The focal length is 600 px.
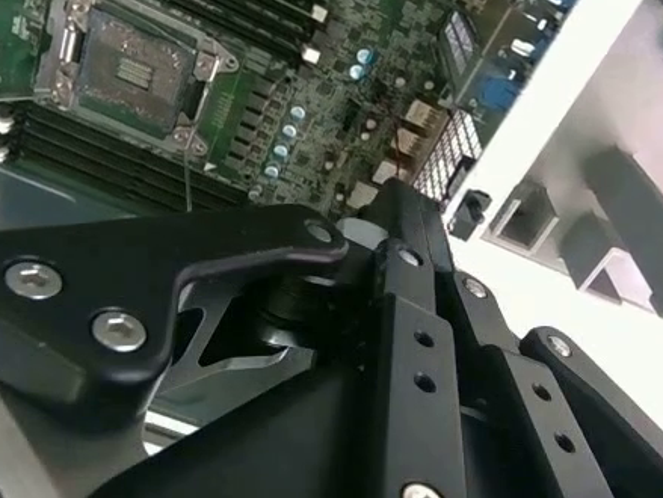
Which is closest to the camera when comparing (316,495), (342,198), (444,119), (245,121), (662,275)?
(316,495)

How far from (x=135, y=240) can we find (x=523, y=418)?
0.203 ft

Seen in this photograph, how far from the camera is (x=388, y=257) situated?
11.6 centimetres

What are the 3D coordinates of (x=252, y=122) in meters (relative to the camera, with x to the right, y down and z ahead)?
(-0.045, -0.073, 0.347)

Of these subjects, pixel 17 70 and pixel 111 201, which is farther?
pixel 111 201

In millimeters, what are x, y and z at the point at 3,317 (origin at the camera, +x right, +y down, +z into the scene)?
(-36, 8, 68)

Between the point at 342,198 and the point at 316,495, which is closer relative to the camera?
the point at 316,495

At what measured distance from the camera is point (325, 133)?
353mm

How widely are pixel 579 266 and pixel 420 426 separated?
0.333 metres

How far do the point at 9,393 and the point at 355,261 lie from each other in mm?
66

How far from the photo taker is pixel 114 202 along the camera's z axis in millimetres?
389

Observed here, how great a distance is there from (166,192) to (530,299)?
0.262 m

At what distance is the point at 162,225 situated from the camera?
9.4 centimetres

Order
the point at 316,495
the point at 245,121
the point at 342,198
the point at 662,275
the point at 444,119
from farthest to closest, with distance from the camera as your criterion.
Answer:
1. the point at 342,198
2. the point at 245,121
3. the point at 444,119
4. the point at 662,275
5. the point at 316,495

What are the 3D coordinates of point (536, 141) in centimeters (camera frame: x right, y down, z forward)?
(6.6, -3.5, 18.8)

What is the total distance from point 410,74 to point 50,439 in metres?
0.296

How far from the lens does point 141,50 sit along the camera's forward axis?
1.093ft

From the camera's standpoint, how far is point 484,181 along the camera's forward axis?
197 mm

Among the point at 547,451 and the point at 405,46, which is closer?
the point at 547,451

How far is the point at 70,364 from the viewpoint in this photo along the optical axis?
0.066m

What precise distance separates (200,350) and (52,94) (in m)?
0.305

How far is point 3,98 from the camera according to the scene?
0.354 m

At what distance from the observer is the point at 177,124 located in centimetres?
35.6
